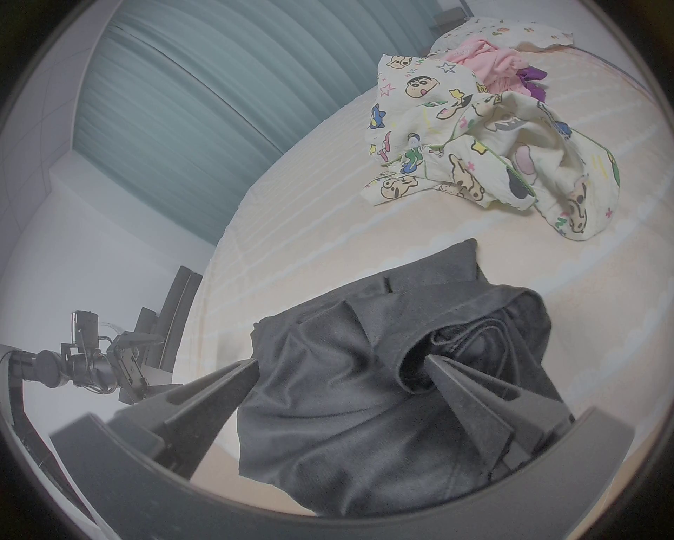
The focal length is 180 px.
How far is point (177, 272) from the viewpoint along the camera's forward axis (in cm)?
172.9

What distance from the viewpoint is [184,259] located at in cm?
183.6

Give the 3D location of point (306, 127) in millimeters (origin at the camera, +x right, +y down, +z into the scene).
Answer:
(-232, -1126, 1200)

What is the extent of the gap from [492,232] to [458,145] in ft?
0.277

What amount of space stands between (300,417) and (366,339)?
99mm

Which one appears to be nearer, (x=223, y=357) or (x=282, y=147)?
(x=223, y=357)

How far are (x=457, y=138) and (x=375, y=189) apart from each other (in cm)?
12.1

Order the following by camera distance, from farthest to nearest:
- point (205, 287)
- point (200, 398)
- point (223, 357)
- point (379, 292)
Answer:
point (205, 287) → point (223, 357) → point (379, 292) → point (200, 398)

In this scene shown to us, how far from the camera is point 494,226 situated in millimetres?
131

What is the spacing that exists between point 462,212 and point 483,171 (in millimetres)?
51

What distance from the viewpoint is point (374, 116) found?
0.782 feet

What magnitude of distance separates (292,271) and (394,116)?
0.953 ft

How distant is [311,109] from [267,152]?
517 mm

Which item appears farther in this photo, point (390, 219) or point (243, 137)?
point (243, 137)

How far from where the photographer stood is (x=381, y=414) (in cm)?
10.4

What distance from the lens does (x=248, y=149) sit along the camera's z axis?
130.0cm

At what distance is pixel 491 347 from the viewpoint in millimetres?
86

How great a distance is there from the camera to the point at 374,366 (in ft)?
0.425

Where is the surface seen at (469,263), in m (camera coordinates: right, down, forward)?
(0.101, -0.006, 0.119)

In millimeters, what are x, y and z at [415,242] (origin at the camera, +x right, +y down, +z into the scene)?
(83, -30, 179)

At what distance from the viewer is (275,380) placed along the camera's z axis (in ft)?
0.547

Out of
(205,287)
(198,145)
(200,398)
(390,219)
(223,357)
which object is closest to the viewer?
(200,398)

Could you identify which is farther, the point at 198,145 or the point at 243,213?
the point at 198,145
